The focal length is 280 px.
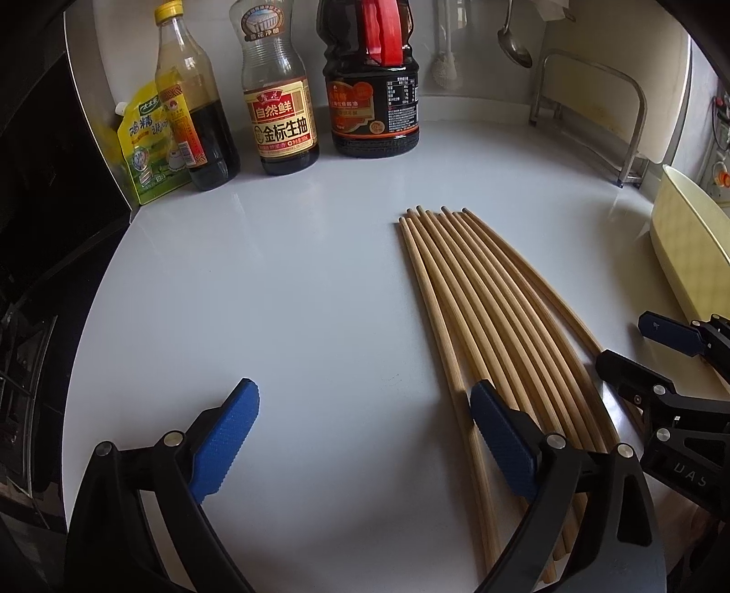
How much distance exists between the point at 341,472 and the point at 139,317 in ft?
0.623

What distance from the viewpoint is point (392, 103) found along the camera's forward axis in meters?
0.222

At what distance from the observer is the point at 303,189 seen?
243 millimetres

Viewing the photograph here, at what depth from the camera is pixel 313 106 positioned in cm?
31.0

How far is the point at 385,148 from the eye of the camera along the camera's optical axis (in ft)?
0.857

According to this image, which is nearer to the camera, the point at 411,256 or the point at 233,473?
the point at 233,473

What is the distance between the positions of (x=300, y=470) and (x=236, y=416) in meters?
0.041

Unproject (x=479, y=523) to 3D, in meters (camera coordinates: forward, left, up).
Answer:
(0.085, -0.049, -0.094)

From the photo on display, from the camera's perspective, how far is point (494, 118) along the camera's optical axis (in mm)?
361

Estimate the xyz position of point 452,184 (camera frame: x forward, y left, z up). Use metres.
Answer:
(0.231, -0.080, 0.110)

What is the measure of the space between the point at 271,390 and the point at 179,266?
5.85 inches

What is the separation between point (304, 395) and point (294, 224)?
0.137 meters

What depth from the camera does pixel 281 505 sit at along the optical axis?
9.8 centimetres

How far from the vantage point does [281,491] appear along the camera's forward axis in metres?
0.102

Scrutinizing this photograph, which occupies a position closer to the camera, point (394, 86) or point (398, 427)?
point (398, 427)

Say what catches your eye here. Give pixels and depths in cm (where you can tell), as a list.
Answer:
- white counter [273,297]: 16.8 cm
- dark stove [36,273]
- yellow-green pouch [146,146]
- metal rack [640,114]
- hanging ladle [513,41]
- brush [445,63]

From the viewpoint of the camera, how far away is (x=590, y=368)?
0.118 meters

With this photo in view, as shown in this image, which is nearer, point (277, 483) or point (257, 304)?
point (277, 483)
